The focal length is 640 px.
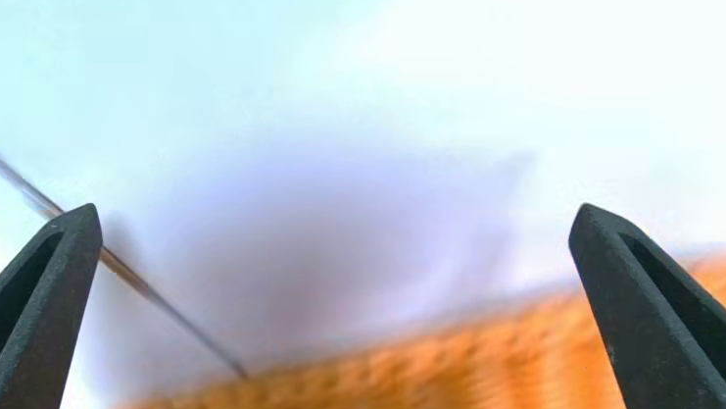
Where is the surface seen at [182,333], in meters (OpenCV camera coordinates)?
(-0.059, 0.042, 0.200)

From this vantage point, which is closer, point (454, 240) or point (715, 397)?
point (715, 397)

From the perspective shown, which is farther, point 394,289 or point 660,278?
point 394,289

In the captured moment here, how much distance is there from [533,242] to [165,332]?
0.388ft

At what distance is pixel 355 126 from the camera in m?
0.145

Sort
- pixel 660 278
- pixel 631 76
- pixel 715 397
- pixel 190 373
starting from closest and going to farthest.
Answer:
pixel 715 397
pixel 660 278
pixel 631 76
pixel 190 373

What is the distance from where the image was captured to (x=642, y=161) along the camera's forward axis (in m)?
0.179

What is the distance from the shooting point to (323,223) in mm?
169

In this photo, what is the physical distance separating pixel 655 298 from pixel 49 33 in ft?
0.363

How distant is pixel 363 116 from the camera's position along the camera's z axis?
0.142 meters

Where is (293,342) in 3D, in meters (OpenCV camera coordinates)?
(-0.025, 0.049, 0.219)

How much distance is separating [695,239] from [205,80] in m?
0.171

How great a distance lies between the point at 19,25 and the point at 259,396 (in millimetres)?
156

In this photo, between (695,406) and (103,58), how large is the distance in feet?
0.367

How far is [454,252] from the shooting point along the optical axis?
19.4 cm

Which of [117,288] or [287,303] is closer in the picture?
[117,288]

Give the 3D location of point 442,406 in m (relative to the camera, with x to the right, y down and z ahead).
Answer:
(0.029, 0.075, 0.235)

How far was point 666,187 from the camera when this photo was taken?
0.192 metres

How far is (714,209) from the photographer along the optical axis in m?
0.208

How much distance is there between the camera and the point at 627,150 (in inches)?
6.84

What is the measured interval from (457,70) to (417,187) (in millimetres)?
37

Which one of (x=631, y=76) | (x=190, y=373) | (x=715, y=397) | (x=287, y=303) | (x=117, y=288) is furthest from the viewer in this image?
(x=190, y=373)

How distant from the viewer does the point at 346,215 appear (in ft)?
0.554
